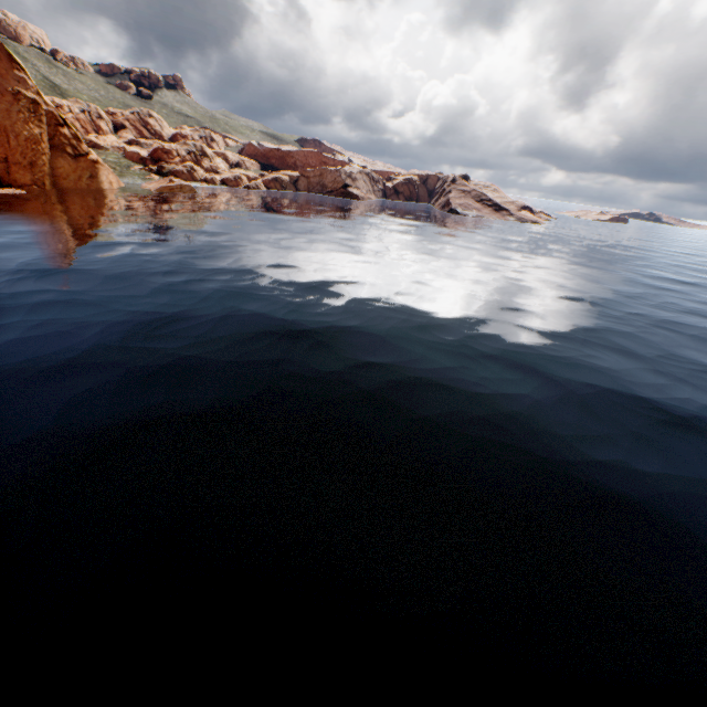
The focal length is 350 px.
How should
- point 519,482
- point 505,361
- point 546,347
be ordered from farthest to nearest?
point 546,347 → point 505,361 → point 519,482

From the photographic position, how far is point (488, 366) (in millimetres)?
19406

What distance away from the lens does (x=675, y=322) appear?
31.0 metres

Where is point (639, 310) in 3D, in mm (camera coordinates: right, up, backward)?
(26456, 3940, -32750)

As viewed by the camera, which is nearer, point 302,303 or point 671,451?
point 671,451

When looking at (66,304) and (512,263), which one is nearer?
(66,304)

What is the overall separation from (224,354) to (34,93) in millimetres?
65758

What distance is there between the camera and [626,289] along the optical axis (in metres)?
40.0

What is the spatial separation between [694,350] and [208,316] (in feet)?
109

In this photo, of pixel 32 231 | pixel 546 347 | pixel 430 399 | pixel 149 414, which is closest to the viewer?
pixel 149 414

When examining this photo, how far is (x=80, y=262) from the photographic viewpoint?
2670 cm

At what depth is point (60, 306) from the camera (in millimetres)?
19781

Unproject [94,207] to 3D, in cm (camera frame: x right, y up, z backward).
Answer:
(-3444, 1946, -4700)

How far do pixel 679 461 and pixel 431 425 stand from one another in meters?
9.92

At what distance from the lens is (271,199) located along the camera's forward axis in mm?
79875

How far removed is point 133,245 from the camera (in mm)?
32562

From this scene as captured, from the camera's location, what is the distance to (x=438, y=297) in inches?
1156

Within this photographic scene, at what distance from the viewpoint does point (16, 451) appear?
35.2 ft

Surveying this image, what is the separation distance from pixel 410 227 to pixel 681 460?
192 feet

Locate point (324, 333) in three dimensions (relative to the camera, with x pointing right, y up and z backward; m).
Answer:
(-1.71, 1.19, -20.59)

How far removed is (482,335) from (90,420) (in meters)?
21.0

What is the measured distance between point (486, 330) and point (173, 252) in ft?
91.0
